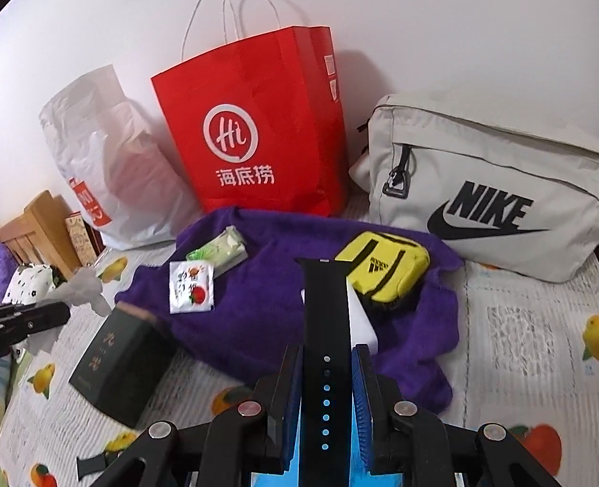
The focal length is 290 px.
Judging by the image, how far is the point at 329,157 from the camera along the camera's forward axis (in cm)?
37.1

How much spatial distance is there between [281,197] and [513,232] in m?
0.29

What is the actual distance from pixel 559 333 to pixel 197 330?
1.322 ft

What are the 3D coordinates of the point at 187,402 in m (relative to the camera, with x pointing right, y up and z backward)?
(-0.117, -0.156, -0.249)

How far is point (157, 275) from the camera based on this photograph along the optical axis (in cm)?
35.5

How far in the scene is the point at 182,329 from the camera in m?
0.28

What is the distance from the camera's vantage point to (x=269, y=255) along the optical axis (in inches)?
15.36

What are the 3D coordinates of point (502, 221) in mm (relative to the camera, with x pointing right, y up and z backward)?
(215, 29, -259)

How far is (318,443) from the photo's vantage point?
0.306 feet

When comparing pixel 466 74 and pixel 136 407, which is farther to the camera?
pixel 466 74

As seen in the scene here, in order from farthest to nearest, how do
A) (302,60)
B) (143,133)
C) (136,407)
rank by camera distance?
(143,133)
(302,60)
(136,407)

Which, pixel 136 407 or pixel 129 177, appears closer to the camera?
pixel 136 407

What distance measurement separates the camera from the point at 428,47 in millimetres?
320

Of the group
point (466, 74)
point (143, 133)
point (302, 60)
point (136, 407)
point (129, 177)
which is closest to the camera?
point (136, 407)

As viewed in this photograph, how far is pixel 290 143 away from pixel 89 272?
0.26 meters

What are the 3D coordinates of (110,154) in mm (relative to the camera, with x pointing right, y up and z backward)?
(-286, 141, -363)

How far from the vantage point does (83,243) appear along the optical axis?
30.47 inches

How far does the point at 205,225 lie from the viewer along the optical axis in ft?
1.42

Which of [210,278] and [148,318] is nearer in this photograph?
[148,318]

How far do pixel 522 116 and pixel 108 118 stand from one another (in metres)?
0.54

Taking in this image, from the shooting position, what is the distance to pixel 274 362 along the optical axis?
264 mm

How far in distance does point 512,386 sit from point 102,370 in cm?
39.1

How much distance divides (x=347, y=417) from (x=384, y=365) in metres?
0.14
